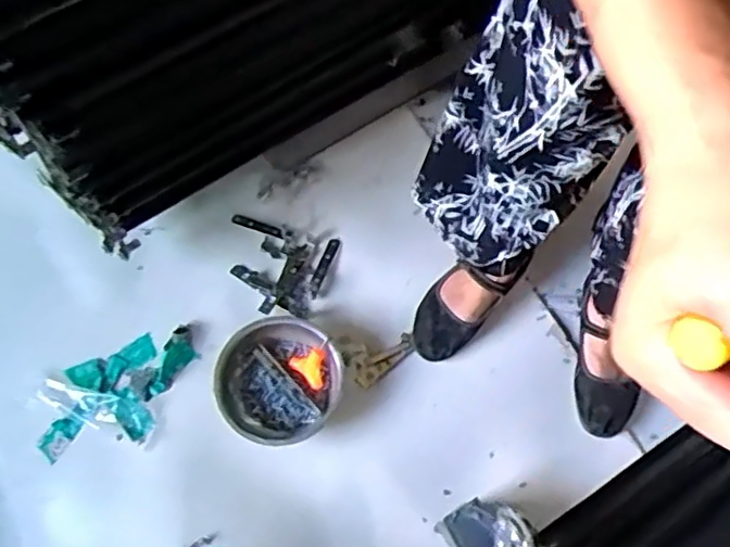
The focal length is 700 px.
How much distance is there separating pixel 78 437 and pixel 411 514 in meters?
0.490

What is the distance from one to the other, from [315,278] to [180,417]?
0.293 meters

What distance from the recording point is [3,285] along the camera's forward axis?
1.199m

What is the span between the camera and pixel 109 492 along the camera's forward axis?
99.8 centimetres

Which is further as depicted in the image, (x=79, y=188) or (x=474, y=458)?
(x=474, y=458)

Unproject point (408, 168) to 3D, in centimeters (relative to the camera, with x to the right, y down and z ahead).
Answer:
(7.8, -18.5, 123.4)

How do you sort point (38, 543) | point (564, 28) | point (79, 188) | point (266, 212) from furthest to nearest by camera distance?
1. point (266, 212)
2. point (38, 543)
3. point (79, 188)
4. point (564, 28)

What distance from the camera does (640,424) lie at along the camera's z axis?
3.384 ft

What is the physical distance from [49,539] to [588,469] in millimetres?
766

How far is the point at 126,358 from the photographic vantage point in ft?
3.488

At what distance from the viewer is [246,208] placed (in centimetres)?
118.1

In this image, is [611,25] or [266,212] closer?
[611,25]

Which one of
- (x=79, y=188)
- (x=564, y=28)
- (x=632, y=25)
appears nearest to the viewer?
(x=632, y=25)

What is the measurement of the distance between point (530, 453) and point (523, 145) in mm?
475

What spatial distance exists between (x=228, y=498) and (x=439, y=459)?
30.1cm

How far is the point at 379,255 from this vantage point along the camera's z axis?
118.1 centimetres

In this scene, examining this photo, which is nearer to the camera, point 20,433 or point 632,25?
point 632,25

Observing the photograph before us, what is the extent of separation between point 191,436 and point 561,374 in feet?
1.835

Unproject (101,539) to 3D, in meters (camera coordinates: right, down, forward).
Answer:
(-0.365, 0.369, 0.976)

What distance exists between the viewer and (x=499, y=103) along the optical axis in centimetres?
76.2

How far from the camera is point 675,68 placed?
0.211 metres

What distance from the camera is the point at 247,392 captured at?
1.048 m

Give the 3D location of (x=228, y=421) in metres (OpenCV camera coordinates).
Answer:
(-0.192, 0.209, 0.991)
